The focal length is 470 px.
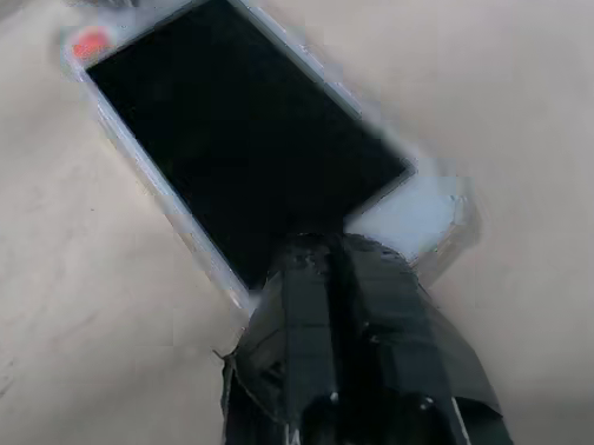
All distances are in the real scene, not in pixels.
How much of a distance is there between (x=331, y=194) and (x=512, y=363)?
0.156ft

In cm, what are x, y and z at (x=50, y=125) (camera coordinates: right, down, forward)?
(-6.7, -2.6, 12.2)

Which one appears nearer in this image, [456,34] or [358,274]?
[358,274]

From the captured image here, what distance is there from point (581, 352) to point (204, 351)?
0.232 feet

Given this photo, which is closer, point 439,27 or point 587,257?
point 587,257

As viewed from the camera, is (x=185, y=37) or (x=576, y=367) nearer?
(x=576, y=367)

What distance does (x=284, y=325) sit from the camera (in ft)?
0.204

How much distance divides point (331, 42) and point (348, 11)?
0.011m

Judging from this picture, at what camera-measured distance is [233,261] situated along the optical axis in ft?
0.329

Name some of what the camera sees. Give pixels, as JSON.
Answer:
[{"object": "phone", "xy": [245, 132]}]

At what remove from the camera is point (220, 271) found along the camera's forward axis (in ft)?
0.330

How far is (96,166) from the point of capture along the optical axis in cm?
11.6

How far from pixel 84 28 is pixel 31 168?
0.148 ft

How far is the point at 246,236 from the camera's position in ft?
0.334

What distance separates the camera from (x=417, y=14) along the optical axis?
11.8cm

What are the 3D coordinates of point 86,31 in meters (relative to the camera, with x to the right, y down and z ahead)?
(-0.061, -0.056, 0.131)

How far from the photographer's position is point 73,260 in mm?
108

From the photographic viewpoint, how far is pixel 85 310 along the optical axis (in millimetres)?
103
